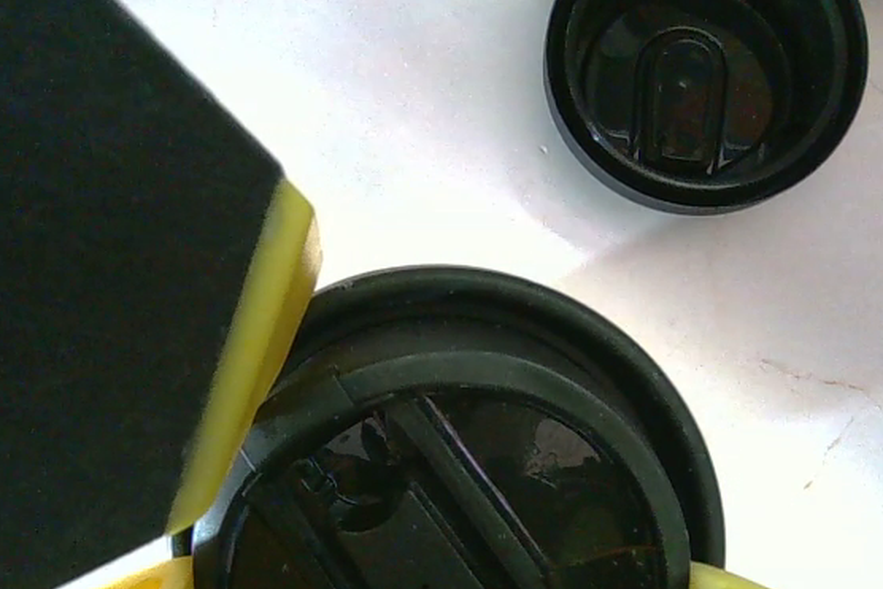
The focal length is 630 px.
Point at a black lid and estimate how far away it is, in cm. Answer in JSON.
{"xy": [701, 103], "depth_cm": 18.8}
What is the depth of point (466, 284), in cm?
9.1
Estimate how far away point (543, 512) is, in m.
0.081
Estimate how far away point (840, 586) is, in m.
0.206
